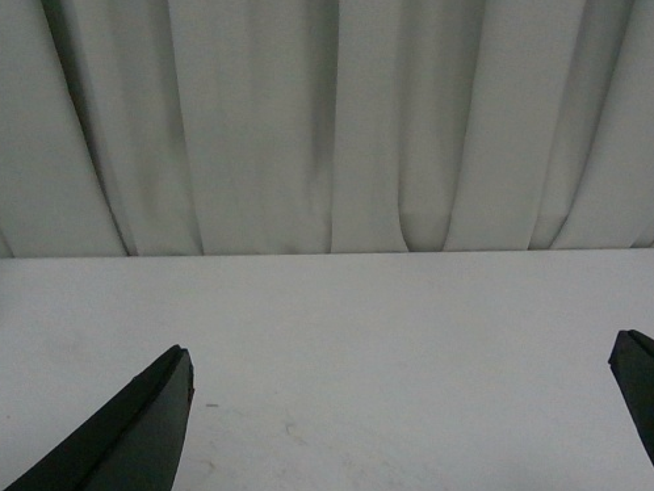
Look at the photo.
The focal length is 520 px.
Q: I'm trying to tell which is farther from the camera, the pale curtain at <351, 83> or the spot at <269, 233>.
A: spot at <269, 233>
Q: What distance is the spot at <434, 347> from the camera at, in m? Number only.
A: 0.474
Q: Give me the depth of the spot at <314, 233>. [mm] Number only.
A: 578
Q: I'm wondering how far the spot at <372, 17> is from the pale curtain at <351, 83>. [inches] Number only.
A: 2.3
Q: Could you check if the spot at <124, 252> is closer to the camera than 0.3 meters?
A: No
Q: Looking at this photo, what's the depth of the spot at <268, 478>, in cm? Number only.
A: 36.5
